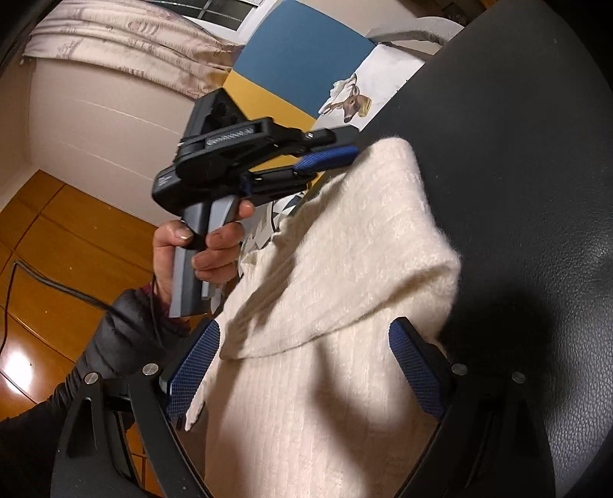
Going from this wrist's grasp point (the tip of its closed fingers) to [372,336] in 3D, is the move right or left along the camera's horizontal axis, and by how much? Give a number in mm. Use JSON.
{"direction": "right", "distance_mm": 42}

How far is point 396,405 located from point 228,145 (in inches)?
7.04

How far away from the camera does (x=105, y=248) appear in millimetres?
1190

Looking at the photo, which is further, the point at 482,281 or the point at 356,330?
the point at 356,330

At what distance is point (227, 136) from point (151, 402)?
148mm

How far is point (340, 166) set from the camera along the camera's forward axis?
0.191m

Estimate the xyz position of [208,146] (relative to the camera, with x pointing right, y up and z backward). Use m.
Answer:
(-0.062, 0.073, -0.136)

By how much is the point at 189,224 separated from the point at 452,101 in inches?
9.97

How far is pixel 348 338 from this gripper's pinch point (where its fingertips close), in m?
0.041

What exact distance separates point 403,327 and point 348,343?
0.057 m

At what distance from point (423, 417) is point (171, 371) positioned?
10.9 cm

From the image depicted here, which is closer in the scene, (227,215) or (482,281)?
(482,281)

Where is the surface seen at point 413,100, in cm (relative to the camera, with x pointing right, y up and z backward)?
(12.2, 17.1, -19.7)

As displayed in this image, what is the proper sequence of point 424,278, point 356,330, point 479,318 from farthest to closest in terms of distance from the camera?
point 356,330 → point 424,278 → point 479,318

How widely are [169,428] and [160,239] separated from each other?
18.1cm

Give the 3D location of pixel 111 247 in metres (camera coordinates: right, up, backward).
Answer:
(-1.308, 0.062, -1.227)

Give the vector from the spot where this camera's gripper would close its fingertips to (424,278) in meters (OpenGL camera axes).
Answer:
(0.063, 0.025, 0.017)

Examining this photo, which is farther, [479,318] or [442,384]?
[479,318]

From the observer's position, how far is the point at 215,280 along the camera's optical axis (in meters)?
0.186

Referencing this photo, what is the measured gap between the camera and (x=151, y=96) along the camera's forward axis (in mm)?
829

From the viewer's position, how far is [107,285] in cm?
107.0

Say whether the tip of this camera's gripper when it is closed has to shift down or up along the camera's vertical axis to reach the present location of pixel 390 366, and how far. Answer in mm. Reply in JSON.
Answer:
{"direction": "down", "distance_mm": 23}

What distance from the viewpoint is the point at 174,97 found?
0.860 metres

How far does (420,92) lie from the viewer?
188 mm

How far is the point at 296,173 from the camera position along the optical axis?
19.7cm

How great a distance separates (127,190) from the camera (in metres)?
1.274

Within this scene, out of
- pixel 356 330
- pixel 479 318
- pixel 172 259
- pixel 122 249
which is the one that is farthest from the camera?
pixel 122 249
